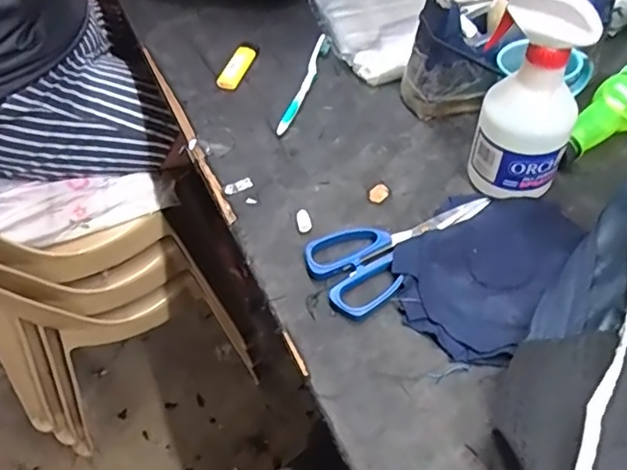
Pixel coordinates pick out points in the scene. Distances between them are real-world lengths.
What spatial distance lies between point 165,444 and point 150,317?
41.4cm

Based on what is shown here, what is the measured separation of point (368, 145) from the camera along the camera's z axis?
0.590 metres

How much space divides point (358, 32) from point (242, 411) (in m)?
0.886

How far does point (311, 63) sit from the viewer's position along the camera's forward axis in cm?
66.8

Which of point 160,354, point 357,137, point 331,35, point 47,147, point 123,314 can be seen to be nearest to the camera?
point 357,137

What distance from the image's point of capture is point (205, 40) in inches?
28.45

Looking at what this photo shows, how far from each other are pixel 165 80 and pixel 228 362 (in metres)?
0.823

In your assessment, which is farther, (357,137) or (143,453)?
(143,453)

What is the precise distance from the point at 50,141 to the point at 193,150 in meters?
0.296

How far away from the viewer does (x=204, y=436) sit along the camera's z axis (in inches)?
49.32

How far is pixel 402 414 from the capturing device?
0.415 metres

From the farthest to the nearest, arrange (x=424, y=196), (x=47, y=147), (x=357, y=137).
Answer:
(x=47, y=147)
(x=357, y=137)
(x=424, y=196)

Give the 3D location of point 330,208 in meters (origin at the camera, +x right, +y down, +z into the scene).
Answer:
(0.016, -0.025, 0.538)

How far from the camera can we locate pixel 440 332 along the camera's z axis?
0.449 meters

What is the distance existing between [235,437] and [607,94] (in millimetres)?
1014

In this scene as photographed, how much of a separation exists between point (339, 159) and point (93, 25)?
481 millimetres

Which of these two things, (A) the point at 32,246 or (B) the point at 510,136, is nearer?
(B) the point at 510,136

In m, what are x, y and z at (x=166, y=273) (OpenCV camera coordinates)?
(-0.234, 0.061, 0.906)

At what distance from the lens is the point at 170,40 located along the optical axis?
2.364 ft

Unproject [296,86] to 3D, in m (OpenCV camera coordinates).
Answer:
(-0.019, -0.168, 0.644)

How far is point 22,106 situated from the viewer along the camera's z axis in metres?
0.739

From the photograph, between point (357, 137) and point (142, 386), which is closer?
point (357, 137)

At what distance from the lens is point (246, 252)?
1.675 ft
